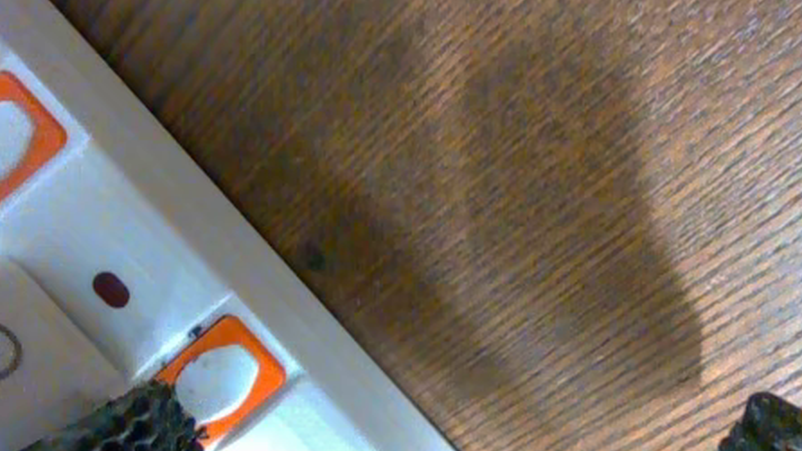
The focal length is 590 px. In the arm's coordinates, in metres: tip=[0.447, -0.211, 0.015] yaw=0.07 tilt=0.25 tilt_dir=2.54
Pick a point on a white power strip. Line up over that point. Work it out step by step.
White power strip: at (115, 211)
Where the gripper would land: (486, 349)
Offset right in the image ≈ -0.058 m
Offset up in the image ≈ 0.032 m
Image right, in the arm's axes = (cos(yaw), sin(yaw)) = (cos(0.07), sin(0.07)) = (0.998, 0.070)
Image up, in the arm's axes = (-sin(yaw), cos(yaw)) = (-0.070, 0.998)
Move = offset right × image right + offset up × image up = -0.058 × (0.998, 0.070) + 0.032 × (-0.070, 0.998) = (-0.060, 0.028) m
New position = tip + move = (0.447, -0.211) + (-0.060, 0.028) = (0.387, -0.183) m
Length of the move = √((-0.060)² + 0.028²) = 0.066 m
Already lined up (within 0.02 m)? 0.066 ≥ 0.02, so no
